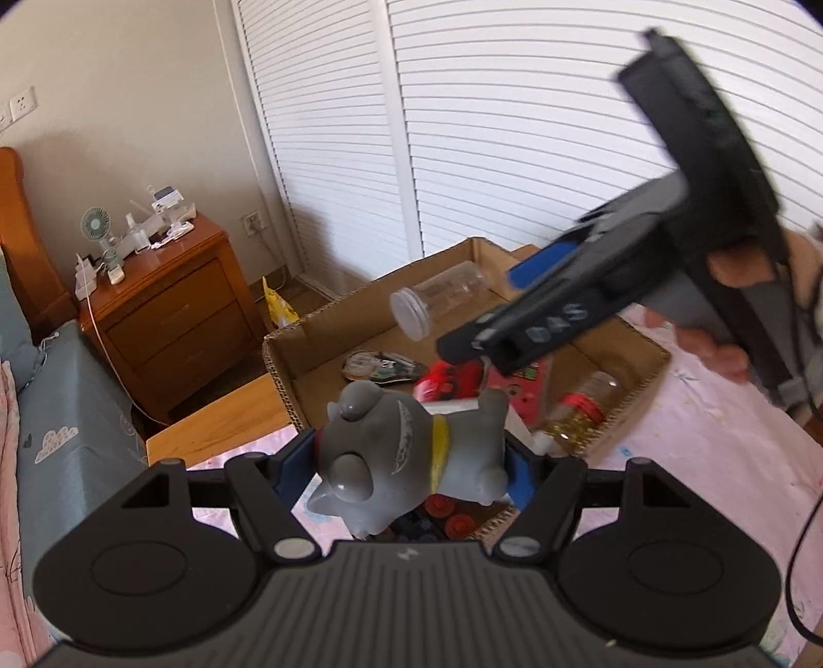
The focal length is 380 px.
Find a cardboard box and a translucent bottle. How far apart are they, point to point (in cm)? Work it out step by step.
Cardboard box: pixel (304, 355), depth ≈ 36.0 cm
Translucent bottle: pixel (418, 307), depth ≈ 35.4 cm
Offset across the image ≈ 11.8 cm
Depth offset = 36.0 - 35.4 = 0.6 cm
Total distance = sqrt(offset across the image^2 + depth offset^2) = sqrt(11.8^2 + 0.6^2) = 11.8 cm
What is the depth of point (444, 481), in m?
0.12
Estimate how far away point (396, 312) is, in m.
0.37
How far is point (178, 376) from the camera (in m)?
0.99
